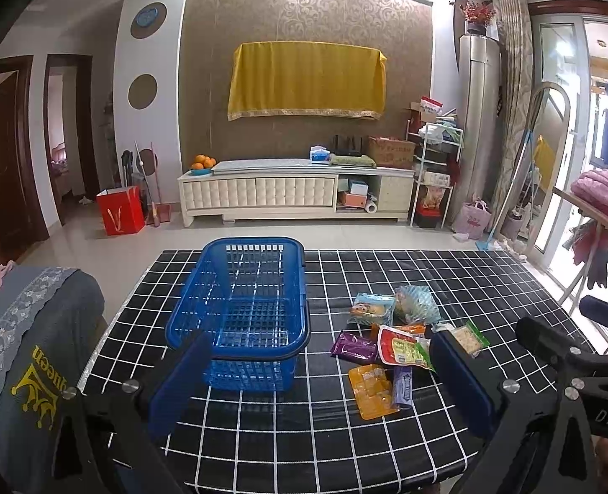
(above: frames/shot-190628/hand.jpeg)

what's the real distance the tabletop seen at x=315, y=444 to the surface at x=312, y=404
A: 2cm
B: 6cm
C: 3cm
B
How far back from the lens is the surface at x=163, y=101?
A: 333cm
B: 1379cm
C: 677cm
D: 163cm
D
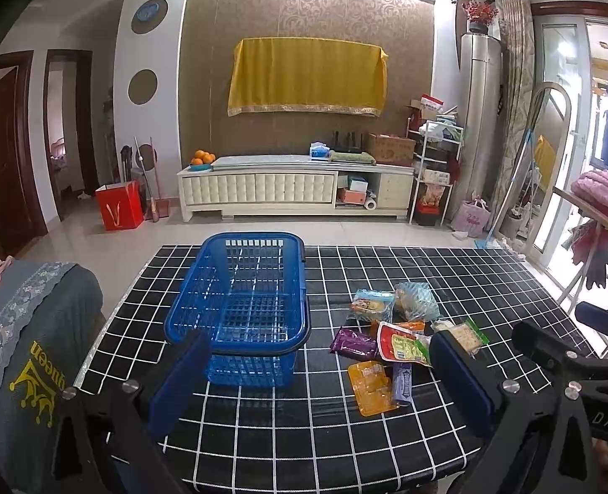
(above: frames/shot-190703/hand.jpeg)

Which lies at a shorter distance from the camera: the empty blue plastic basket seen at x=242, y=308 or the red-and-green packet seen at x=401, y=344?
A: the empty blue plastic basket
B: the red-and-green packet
B
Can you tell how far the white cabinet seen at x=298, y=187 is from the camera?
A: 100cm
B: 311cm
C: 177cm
C
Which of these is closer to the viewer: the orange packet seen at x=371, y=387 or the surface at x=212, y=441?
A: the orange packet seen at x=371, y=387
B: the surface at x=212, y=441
B
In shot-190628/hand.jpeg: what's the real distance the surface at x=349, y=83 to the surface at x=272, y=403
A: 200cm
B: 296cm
A
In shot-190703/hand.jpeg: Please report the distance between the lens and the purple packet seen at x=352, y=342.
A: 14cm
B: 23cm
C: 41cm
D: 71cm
C
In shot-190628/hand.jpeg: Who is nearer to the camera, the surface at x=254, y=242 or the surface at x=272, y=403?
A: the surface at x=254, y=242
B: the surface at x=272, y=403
B
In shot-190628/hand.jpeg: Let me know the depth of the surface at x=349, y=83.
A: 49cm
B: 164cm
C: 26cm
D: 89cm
B
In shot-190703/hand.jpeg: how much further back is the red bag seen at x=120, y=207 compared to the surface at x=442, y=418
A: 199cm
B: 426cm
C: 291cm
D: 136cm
D
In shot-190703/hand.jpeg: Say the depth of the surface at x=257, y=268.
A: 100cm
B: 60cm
B
